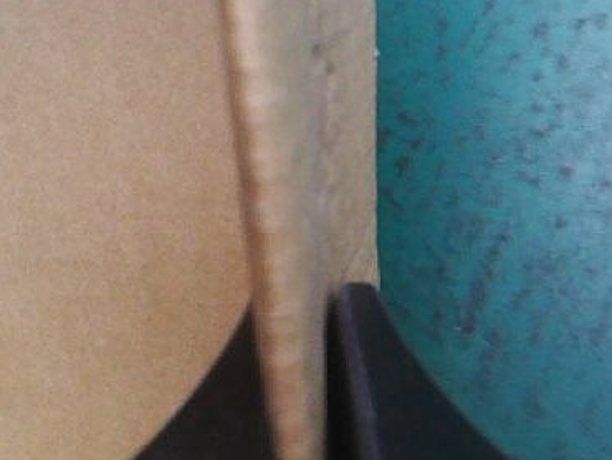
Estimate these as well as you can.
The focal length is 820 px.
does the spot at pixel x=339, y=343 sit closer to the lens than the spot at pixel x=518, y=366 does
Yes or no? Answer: yes
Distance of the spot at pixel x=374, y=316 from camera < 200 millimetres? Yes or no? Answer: yes
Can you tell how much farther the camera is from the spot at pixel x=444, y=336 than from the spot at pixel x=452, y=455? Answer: 134 millimetres
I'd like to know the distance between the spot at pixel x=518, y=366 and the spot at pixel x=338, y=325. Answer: 112 millimetres
